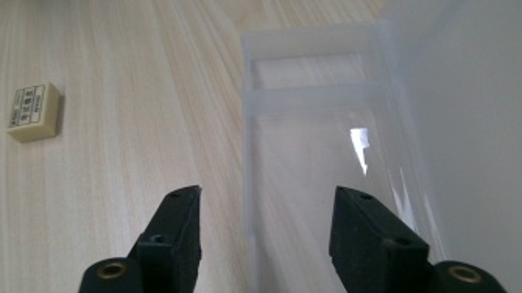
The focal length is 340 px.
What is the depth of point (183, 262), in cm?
7.6
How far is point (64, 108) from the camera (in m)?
0.20
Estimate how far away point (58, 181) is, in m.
0.18
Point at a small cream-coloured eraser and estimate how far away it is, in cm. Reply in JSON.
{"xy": [33, 120], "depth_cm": 18.6}
